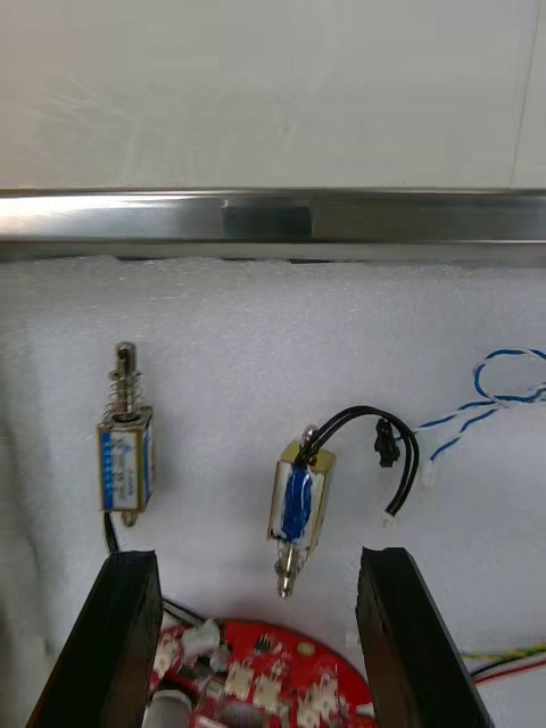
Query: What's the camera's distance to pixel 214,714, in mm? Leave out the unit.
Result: 168
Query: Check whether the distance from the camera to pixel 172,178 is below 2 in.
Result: Nope.
